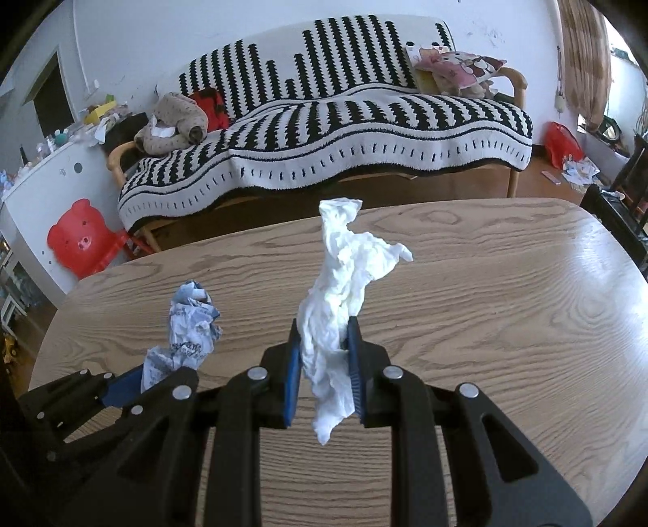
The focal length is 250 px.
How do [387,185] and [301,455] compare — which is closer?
[301,455]

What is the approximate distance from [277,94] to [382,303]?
1157 mm

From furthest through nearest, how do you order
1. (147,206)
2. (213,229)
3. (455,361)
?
(213,229)
(147,206)
(455,361)

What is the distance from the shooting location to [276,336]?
21.8 centimetres

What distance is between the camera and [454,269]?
231 mm

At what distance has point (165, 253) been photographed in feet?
1.184

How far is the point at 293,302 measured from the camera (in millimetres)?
243

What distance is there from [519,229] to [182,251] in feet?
1.604

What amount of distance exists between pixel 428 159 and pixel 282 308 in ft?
2.213

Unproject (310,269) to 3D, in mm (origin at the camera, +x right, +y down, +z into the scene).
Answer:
(-17, 4, 270)

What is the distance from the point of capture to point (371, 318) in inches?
8.42

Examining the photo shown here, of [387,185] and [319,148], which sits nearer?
[319,148]

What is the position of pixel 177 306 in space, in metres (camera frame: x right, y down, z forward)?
(-0.092, 0.025, 0.135)

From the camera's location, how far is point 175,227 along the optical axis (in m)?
0.958

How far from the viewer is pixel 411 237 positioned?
27.5cm

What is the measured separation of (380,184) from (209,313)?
109.5cm

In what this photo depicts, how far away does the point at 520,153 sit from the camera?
2.055 ft
